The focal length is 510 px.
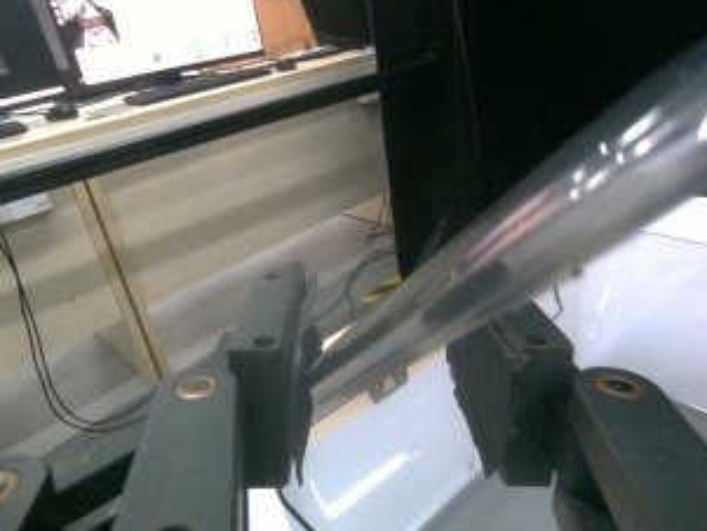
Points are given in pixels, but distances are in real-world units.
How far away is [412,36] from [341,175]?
0.55m

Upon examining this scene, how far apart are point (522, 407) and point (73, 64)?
1629 mm

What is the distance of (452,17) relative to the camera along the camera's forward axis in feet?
4.09

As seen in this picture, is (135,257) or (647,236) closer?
(647,236)

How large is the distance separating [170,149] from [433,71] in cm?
72.1

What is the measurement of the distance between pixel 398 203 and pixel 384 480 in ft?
4.08

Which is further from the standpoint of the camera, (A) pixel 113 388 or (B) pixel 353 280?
(B) pixel 353 280

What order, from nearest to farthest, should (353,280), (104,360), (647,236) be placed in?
(647,236), (104,360), (353,280)

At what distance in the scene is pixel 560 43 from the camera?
121.2cm

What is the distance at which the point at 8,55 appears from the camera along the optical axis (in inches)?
50.37

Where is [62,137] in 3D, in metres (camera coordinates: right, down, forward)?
(-0.656, -0.288, 1.117)

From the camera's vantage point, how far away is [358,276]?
6.236 feet

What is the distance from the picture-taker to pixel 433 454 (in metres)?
0.24

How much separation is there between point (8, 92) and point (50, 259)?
1.675ft

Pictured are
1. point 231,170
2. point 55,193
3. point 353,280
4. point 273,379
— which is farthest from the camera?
point 353,280

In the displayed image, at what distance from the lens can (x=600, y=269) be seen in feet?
0.94

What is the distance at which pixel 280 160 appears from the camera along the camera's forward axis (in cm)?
153.2

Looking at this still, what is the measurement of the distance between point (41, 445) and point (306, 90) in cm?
113.7

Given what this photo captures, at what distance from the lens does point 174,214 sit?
1.36 meters

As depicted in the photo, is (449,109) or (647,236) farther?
(449,109)

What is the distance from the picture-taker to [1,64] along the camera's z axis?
4.190ft

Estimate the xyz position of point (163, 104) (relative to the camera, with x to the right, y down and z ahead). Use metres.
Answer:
(-0.485, -0.409, 1.278)

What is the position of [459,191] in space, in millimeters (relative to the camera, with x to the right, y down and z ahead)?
(295, -208, 1454)
